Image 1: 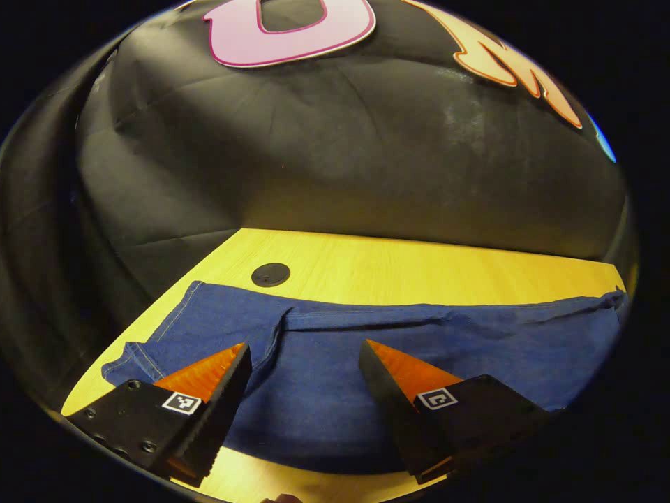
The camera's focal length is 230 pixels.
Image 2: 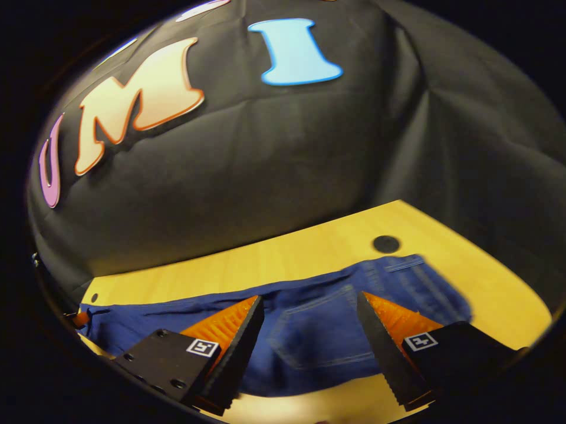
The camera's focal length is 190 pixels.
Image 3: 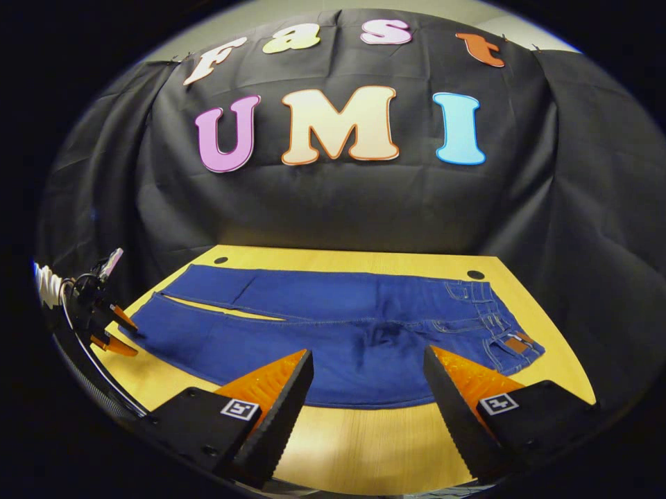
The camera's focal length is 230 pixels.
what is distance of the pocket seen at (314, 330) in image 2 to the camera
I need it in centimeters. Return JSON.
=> {"value_cm": 17.4}
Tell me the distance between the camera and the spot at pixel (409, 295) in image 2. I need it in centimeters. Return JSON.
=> {"value_cm": 17.0}
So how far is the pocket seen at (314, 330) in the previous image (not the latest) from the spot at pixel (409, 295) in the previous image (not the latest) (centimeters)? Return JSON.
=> {"value_cm": 12.5}
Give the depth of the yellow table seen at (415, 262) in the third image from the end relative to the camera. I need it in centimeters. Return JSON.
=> {"value_cm": 30.9}
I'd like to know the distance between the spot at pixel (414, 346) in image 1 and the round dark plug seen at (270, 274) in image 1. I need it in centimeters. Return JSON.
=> {"value_cm": 20.7}
